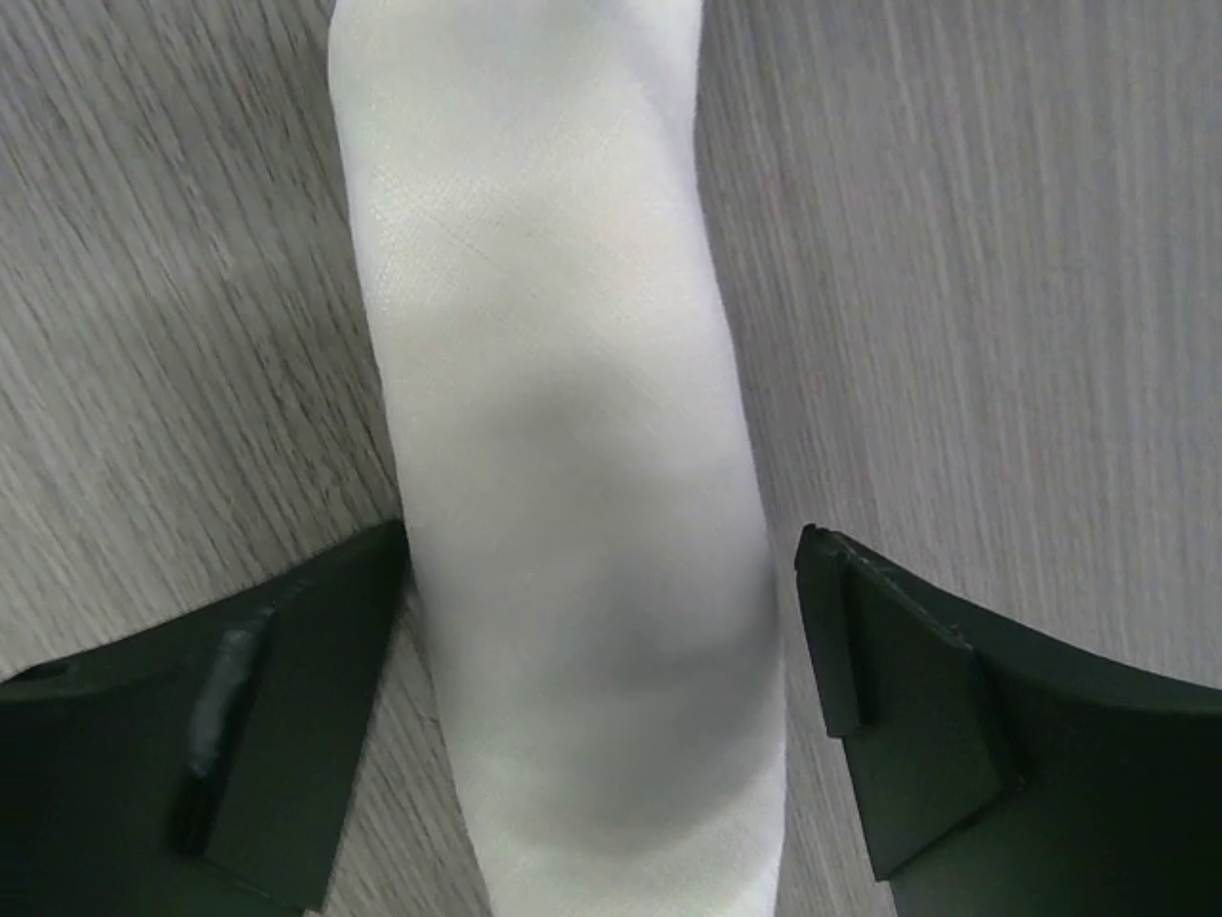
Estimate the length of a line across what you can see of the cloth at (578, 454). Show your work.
Physical size ~ 5.9 cm
Opposite edges: (399, 478), (745, 433)
Size in pixels = sqrt((745 - 399)**2 + (478 - 433)**2) = 349 px
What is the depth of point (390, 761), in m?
0.163
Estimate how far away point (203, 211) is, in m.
0.127
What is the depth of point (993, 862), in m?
0.078
